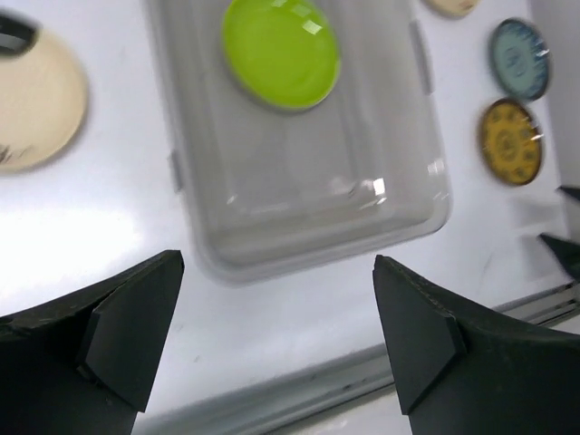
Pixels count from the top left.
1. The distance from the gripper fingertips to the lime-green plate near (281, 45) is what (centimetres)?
~36.7 cm.
